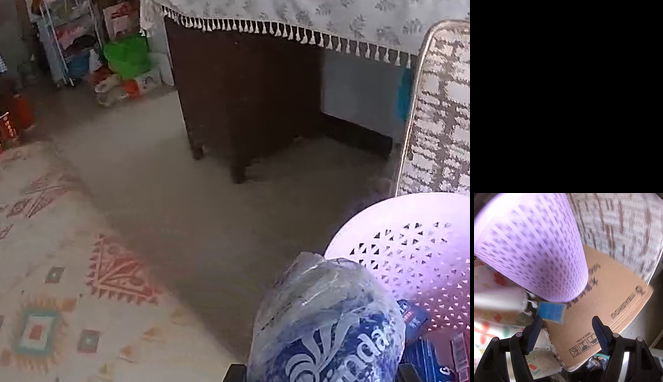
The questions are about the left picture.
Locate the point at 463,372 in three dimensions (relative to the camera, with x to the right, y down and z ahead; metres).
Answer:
(0.196, 0.154, 0.260)

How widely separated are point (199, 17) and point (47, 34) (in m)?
2.90

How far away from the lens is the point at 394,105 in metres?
1.49

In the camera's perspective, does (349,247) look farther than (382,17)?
No

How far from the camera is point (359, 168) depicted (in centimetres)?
163.2

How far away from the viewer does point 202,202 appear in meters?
1.62

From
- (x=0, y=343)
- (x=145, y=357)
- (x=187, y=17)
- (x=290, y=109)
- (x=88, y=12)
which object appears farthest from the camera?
(x=88, y=12)

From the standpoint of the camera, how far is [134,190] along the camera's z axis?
5.945ft

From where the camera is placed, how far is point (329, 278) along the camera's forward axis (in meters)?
0.11

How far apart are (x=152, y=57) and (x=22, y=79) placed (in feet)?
6.02

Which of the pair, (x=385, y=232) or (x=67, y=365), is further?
(x=385, y=232)

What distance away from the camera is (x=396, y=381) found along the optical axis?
85mm

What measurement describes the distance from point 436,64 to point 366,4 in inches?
17.64

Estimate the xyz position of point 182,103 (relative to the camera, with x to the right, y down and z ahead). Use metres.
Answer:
(-0.253, -0.410, 1.751)

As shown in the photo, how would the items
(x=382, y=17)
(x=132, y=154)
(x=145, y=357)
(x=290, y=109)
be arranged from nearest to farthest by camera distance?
(x=145, y=357) < (x=382, y=17) < (x=290, y=109) < (x=132, y=154)

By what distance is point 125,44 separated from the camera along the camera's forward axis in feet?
9.18

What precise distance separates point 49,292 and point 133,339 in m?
0.11

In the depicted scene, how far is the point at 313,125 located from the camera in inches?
72.66

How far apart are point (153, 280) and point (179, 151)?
1775 millimetres

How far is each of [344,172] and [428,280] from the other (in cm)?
134.1

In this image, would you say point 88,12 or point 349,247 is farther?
point 88,12

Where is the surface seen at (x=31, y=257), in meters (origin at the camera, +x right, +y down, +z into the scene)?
(-0.204, 0.053, 0.337)

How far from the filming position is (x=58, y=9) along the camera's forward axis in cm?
322.2
